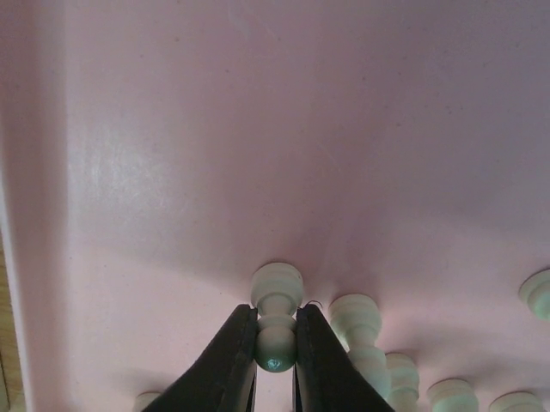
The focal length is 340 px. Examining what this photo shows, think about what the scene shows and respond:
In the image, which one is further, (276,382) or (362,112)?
(276,382)

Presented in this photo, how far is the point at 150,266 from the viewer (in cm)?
9.7

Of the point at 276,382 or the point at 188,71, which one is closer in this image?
the point at 188,71

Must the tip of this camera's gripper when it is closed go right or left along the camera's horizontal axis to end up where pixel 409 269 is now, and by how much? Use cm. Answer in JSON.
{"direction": "right", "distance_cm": 3.8}

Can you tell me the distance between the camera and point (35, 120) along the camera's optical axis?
0.072 m

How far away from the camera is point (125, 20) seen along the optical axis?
6.6 centimetres

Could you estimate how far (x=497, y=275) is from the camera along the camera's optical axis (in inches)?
3.90

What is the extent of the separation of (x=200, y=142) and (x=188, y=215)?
2.1 cm

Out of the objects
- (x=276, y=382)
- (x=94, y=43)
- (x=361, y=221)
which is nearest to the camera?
(x=94, y=43)

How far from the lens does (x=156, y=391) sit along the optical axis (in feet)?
0.411

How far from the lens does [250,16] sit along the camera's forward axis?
0.067 m

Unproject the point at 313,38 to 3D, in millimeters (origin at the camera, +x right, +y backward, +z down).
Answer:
(8, -69, -35)

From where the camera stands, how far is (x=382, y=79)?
0.073 m

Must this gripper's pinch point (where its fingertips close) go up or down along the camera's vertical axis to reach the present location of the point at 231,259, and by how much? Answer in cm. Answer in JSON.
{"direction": "up", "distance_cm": 1.8}

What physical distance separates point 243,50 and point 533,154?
7.4cm

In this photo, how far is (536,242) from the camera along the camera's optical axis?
94 mm

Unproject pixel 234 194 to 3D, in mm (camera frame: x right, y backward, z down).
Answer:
(-11, -86, -3)

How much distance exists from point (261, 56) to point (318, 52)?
1.2cm

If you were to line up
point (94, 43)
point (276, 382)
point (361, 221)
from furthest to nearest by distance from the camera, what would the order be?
point (276, 382) > point (361, 221) > point (94, 43)

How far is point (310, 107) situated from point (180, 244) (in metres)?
0.051

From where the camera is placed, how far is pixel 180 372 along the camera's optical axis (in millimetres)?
120

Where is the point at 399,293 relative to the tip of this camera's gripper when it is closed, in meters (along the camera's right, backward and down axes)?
(0.037, -0.007, -0.007)

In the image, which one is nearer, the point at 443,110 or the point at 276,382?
the point at 443,110

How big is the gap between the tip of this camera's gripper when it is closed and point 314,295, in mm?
15

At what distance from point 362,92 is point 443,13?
0.021m

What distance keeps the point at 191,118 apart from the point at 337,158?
0.117 feet

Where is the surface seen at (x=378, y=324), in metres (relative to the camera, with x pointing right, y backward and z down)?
(0.031, -0.100, 0.035)
